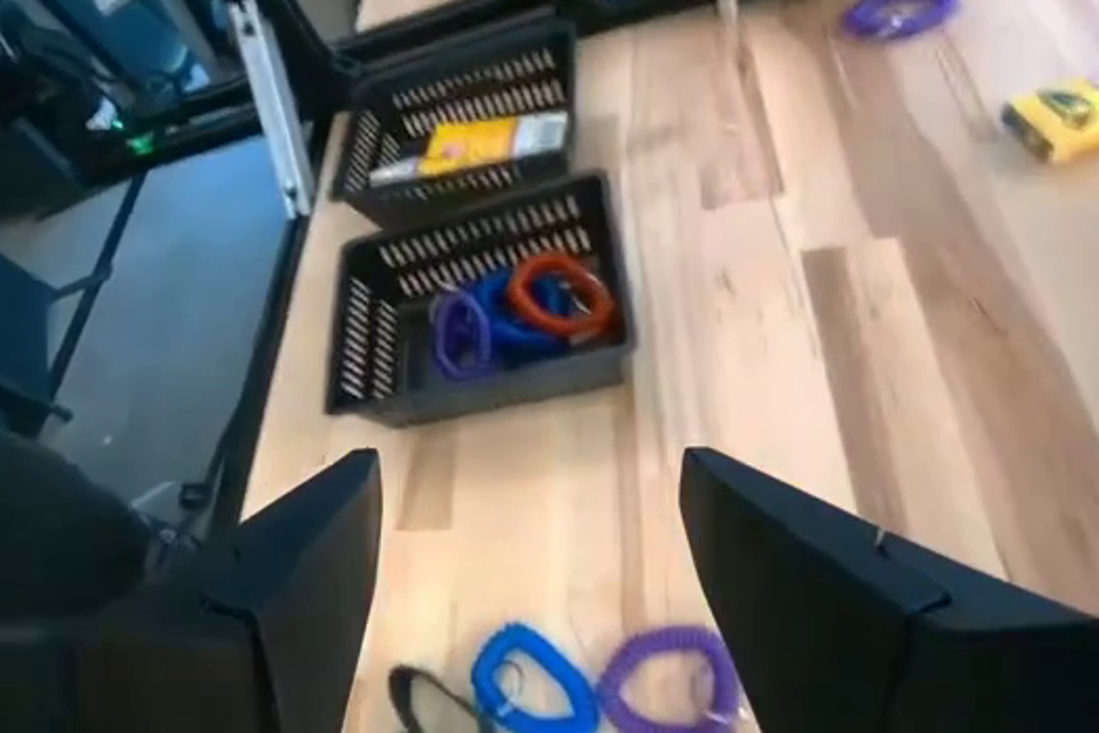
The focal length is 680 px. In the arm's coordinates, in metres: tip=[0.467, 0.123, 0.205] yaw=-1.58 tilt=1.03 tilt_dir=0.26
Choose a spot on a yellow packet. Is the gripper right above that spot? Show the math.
Yellow packet: at (1079, 114)
Going straight down, the gripper lands at: (719, 685)
Error right in the picture ≈ 0.206 m
Error up in the picture ≈ 0.224 m
Picture right, in the arm's axes = (cos(yaw), sin(yaw)) = (cos(-1.58), sin(-1.58)) = (-0.009, -1.000)
Picture up, in the arm's axes = (-sin(yaw), cos(yaw)) = (1.000, -0.009)
Move = error right × picture right + error up × picture up = 0.206 × (-0.009, -1.000) + 0.224 × (1.000, -0.009) = (0.222, -0.208) m
Target = tip + move = (0.467, 0.123) + (0.222, -0.208) = (0.689, -0.085) m
Distance to move = √(0.222² + (-0.208)²) = 0.304 m
Lined up (within 0.02 m)? 0.304 ≥ 0.02, so no
